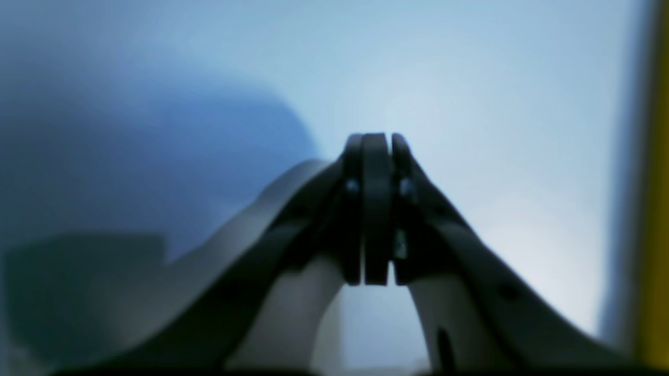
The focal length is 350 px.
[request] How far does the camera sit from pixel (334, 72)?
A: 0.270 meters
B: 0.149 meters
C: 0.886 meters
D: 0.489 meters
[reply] B
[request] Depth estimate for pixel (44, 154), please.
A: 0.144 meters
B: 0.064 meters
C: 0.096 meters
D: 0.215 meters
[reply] A
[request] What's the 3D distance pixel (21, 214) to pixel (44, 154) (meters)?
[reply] 0.024 meters
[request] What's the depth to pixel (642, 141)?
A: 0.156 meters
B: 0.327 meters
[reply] A
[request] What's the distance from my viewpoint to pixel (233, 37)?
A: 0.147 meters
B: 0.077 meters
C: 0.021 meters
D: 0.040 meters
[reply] A
